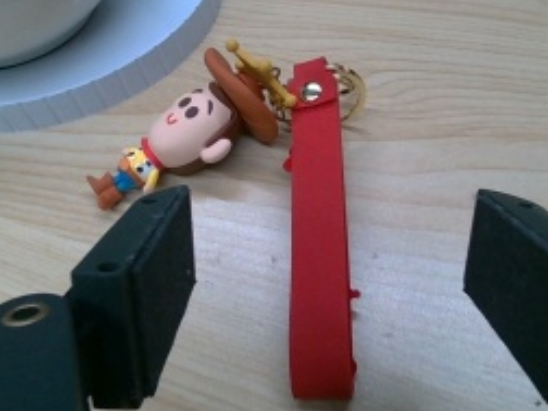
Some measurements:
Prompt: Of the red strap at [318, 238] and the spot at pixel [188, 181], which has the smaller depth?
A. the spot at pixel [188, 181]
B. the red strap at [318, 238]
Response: B

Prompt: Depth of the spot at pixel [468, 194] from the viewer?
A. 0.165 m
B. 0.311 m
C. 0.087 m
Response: A

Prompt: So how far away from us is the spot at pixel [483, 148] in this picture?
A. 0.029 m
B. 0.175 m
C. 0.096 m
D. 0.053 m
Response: B

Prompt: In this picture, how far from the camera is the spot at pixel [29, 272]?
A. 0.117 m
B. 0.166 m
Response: B

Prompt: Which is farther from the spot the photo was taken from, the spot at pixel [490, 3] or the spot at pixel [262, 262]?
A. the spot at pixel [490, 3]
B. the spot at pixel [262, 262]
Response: A

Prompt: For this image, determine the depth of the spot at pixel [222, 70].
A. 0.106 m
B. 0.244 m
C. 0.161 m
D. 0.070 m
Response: C

